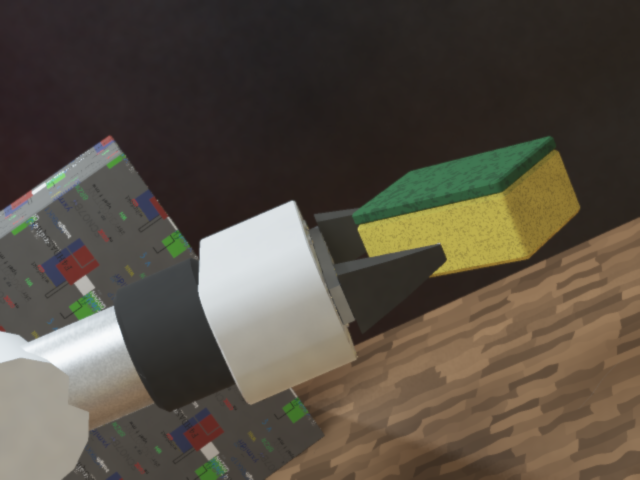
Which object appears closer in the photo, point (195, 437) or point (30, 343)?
point (30, 343)

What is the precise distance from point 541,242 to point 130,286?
191mm

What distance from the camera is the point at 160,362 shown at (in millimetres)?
653

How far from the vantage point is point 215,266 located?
25.78 inches

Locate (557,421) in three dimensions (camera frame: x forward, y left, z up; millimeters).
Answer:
(731, -120, -92)

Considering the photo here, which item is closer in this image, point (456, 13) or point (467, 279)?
point (456, 13)

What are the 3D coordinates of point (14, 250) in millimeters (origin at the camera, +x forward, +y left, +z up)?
(784, 166, -6)

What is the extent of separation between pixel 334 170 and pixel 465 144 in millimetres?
105

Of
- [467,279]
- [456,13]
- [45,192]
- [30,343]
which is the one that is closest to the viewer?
[30,343]

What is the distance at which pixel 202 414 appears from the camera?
0.83m

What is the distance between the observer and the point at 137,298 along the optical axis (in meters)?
0.66

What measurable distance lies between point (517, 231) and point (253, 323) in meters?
0.12

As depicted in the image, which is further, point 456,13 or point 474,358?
point 456,13

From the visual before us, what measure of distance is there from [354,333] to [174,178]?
0.20 meters

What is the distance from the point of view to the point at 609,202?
1.11 m

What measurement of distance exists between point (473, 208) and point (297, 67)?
0.47 m

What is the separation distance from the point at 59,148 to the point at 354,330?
28.3cm

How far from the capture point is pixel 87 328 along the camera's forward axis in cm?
66.9

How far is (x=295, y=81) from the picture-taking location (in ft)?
3.60

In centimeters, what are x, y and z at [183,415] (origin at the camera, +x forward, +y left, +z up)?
(83.1, 7.8, -10.1)

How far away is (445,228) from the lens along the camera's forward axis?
656mm

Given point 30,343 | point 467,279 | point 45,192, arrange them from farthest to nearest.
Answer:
point 467,279 → point 45,192 → point 30,343

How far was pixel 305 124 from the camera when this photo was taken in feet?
3.66
